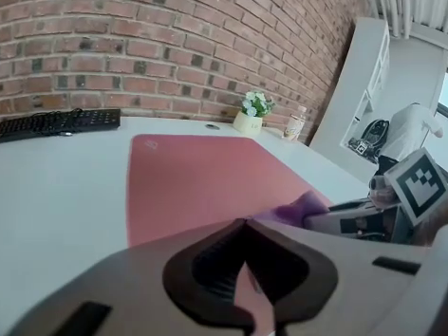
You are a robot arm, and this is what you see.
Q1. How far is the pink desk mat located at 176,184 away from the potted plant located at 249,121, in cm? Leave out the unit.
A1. 41.9

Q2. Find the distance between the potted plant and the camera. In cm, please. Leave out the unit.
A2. 58.1

